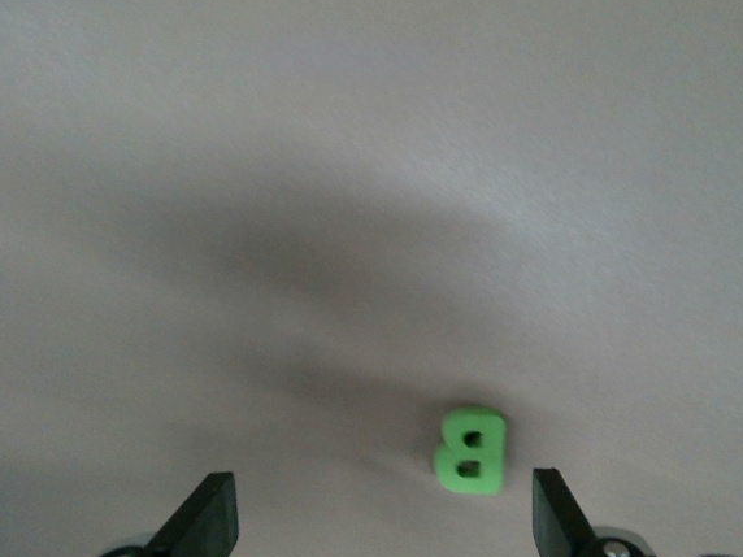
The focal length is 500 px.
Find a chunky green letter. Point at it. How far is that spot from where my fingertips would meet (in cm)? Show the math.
Where the fingertips would meet: pixel (385, 478), depth ≈ 16.4 cm
Chunky green letter: pixel (469, 462), depth ≈ 19.0 cm
Forward = object depth - fingertip depth = 19.0 - 16.4 = 2.6 cm
Right of the fingertips ≈ 3.0 cm
Down from the fingertips ≈ 0.4 cm
Straight-line distance = sqrt(forward^2 + right^2 + down^2) = sqrt(2.6^2 + 3.0^2 + 0.4^2) = 4.0 cm
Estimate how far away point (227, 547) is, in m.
0.141
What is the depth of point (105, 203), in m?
0.180
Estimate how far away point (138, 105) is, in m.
0.176
